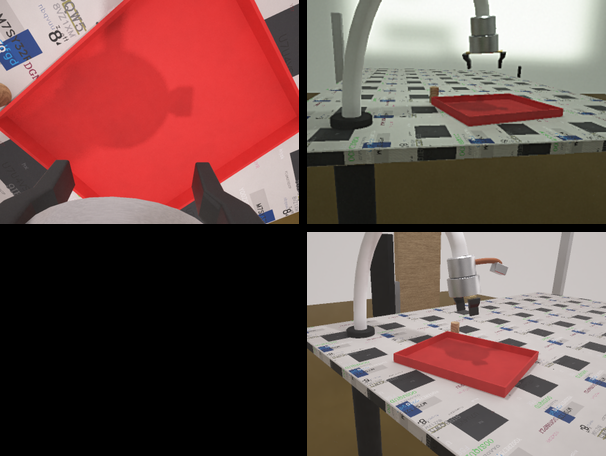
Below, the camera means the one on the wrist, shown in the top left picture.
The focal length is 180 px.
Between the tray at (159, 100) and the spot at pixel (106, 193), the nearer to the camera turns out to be the tray at (159, 100).
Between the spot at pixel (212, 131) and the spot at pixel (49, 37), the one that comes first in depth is the spot at pixel (49, 37).
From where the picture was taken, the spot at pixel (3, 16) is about 193 mm away.
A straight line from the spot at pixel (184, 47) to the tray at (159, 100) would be 70 mm long.
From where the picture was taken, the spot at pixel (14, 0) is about 189 mm away.
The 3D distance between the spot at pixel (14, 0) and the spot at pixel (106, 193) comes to 266 mm.
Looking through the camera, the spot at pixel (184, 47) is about 212 mm away.
